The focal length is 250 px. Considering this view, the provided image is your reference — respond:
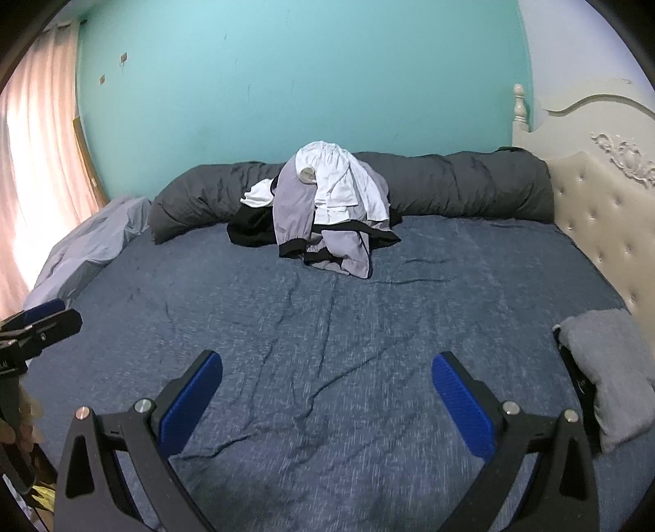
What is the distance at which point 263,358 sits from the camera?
0.46m

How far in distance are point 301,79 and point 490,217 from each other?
0.99 metres

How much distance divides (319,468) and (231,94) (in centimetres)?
143.3

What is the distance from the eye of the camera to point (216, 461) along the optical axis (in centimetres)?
30.3

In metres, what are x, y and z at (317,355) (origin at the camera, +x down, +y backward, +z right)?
(0.138, -0.457, -0.017)

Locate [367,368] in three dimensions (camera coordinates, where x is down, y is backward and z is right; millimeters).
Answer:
(155, -426, 73)

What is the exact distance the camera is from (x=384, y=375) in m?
0.41

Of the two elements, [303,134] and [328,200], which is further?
[303,134]

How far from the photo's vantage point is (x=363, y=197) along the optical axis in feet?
2.49

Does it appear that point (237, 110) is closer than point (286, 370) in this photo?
No

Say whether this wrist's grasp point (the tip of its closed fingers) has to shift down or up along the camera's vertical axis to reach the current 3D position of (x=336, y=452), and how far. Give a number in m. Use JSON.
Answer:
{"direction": "down", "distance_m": 0.222}

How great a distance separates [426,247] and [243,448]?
2.216 feet

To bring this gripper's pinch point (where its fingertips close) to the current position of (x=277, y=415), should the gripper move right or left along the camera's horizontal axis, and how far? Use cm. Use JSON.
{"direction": "left", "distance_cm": 8.3}

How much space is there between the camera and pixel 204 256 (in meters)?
0.79

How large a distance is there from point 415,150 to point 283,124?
25.18 inches

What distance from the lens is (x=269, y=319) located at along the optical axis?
1.778ft

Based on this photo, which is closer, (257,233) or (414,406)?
(414,406)

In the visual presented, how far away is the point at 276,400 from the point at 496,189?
90.9 centimetres

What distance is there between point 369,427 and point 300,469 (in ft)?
0.41

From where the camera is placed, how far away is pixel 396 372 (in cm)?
40.9

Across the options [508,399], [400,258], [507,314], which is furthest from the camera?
[400,258]

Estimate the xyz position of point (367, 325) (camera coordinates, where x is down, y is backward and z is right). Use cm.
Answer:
(9.1, -50.1, 8.4)

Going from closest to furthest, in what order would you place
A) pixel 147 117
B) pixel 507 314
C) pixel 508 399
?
pixel 508 399 < pixel 507 314 < pixel 147 117

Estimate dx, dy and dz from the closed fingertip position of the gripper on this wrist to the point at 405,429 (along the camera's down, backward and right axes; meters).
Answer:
(0.193, -0.198, 0.121)

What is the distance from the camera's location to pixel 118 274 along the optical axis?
0.78 meters

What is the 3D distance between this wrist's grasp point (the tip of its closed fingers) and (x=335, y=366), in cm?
32.8

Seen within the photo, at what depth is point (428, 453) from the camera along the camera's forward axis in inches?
11.25
